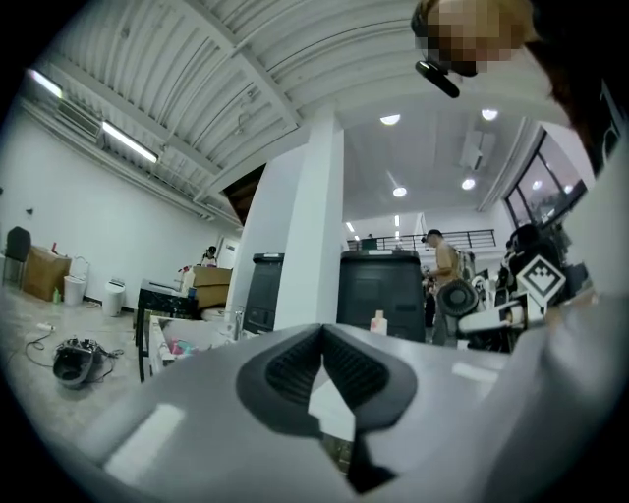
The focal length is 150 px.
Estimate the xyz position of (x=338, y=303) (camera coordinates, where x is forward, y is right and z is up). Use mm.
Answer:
(855, 128, -321)

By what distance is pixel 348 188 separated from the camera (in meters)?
6.52

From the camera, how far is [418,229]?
645.5 centimetres

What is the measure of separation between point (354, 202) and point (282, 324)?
24.305 ft

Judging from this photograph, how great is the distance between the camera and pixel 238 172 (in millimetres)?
2013

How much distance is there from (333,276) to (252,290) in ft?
2.44

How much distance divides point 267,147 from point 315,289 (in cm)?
188.9

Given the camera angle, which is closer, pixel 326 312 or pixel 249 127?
pixel 326 312

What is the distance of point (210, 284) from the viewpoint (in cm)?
138.8

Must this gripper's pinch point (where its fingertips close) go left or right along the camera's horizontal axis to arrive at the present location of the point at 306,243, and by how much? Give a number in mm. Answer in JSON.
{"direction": "left", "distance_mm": 62}

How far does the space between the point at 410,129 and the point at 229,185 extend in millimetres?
5666

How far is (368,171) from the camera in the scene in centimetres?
562.1

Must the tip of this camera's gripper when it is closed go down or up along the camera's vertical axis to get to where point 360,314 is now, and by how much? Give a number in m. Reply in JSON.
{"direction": "down", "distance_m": 0.313}

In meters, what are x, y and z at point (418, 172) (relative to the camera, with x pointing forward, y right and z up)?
(5.022, 4.188, 3.232)

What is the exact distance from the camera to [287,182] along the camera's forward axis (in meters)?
1.77

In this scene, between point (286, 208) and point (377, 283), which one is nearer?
point (377, 283)

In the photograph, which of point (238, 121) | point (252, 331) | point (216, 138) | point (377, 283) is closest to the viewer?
point (377, 283)

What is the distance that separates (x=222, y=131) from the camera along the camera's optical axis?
1.53m

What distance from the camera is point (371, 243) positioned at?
6.83 m

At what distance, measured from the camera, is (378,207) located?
275.79 inches

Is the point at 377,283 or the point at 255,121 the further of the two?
the point at 255,121

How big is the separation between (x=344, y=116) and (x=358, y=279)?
1.57 m

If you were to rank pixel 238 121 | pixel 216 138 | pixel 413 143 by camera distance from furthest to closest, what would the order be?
pixel 413 143 → pixel 216 138 → pixel 238 121

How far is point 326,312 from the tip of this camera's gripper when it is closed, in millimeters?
602

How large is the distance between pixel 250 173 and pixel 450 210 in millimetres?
8002

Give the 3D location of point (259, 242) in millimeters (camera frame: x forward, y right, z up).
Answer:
(1459, -590, 81)

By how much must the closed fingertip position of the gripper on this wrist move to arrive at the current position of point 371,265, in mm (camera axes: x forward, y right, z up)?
(743, 314, -41)
